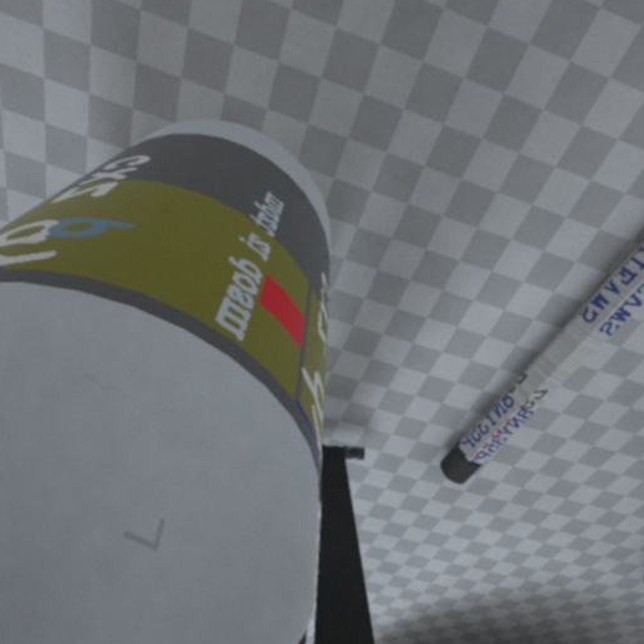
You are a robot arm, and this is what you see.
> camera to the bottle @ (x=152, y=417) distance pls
About 3.4 cm from the camera.
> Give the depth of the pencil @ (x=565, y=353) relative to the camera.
I'd estimate 12.5 cm.
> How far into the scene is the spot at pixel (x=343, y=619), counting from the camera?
Approximately 9.7 cm.
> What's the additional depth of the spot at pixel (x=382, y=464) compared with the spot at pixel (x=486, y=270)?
The spot at pixel (x=382, y=464) is 4.4 cm farther back.
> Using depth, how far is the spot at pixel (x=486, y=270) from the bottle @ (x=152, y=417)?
Approximately 10.6 cm.
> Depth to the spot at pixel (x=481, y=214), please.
Roughly 11.4 cm from the viewpoint.
